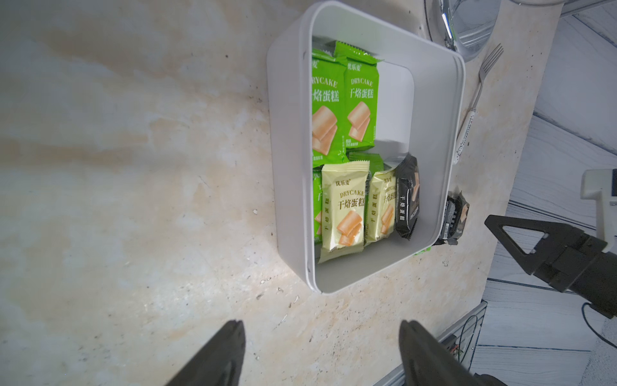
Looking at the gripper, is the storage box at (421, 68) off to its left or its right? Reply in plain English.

Aligning the TCP with the storage box at (421, 68) requires a shift to the right.

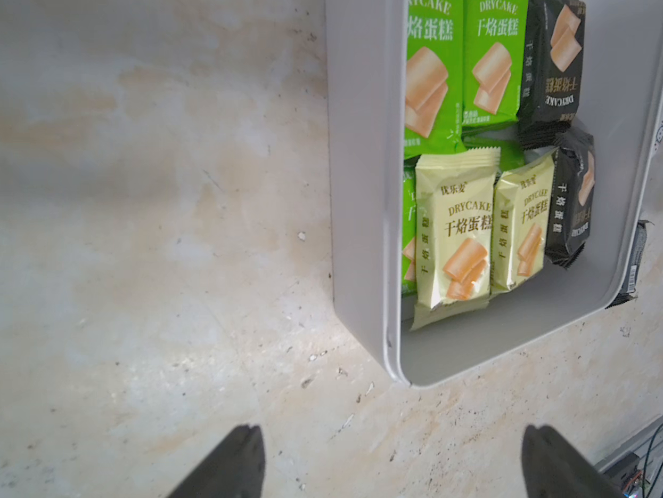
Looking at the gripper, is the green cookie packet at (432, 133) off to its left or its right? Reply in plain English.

Aligning the TCP with the green cookie packet at (432, 133) requires a shift to the right.

